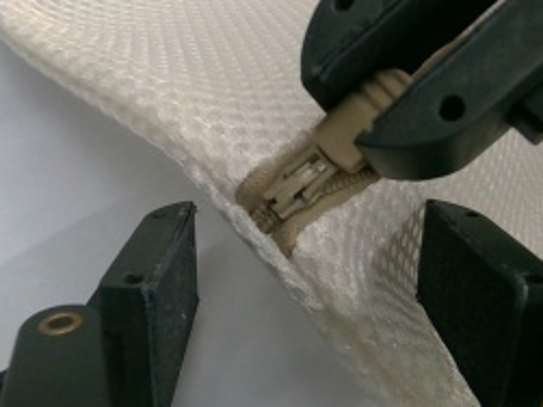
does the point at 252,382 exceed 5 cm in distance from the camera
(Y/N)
Y
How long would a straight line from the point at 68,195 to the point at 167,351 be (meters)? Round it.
0.06 m
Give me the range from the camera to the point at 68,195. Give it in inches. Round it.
5 in
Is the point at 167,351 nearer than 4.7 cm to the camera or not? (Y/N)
N
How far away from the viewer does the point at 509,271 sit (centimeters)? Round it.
7 cm
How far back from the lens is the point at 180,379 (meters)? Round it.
0.11 m
